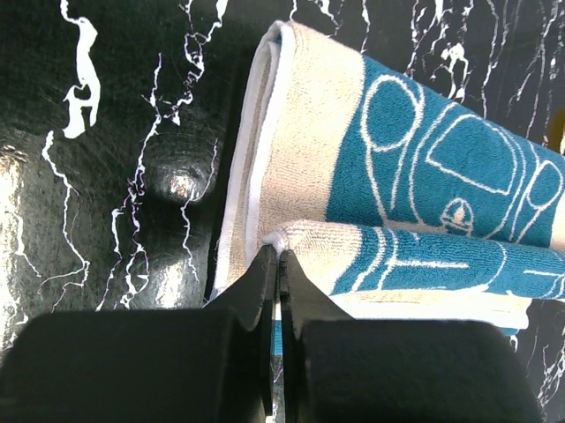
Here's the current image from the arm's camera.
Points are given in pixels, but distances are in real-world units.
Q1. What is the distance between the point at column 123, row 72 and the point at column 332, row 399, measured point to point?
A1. Estimated: 17.4 centimeters.

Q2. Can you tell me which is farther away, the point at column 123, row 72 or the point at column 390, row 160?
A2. The point at column 390, row 160 is more distant.

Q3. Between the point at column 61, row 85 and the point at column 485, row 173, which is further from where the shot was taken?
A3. The point at column 485, row 173 is the farther one.

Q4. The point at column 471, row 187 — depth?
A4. Estimated at 25.5 centimeters.

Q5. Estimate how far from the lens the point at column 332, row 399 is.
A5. About 2.9 centimeters from the camera.

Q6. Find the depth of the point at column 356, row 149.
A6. It's roughly 19.8 centimeters from the lens.

